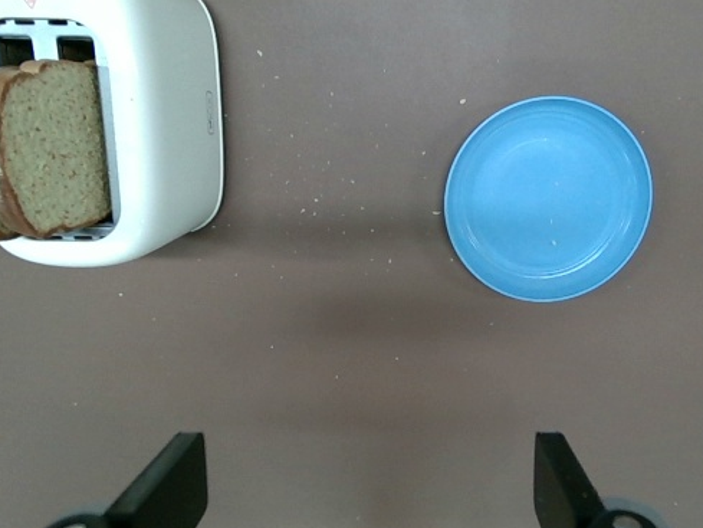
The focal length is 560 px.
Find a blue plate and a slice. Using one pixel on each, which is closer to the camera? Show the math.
Blue plate: pixel (548, 197), depth ≈ 54.7 cm
Slice: pixel (36, 125), depth ≈ 33.5 cm
Comparison: 33.5 < 54.7
Closer to the camera: slice
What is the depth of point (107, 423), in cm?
61.4
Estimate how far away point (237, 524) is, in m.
0.644
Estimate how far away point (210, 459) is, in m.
0.624
